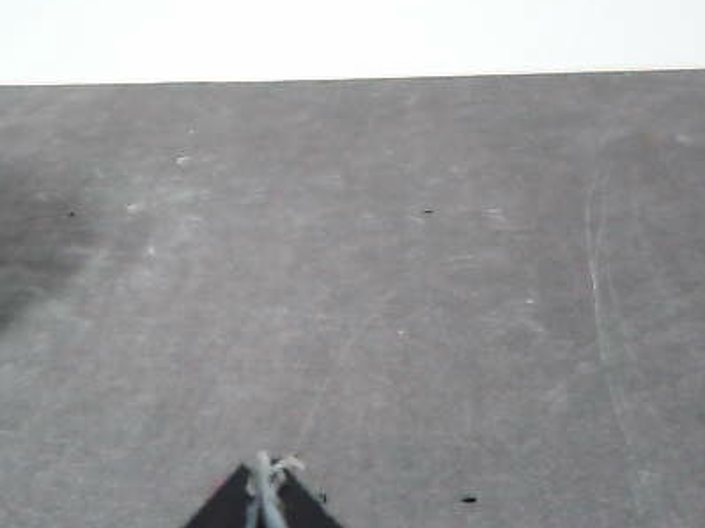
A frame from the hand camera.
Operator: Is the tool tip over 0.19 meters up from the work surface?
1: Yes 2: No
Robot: 2
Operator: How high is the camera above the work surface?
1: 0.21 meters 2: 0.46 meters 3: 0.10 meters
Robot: 1
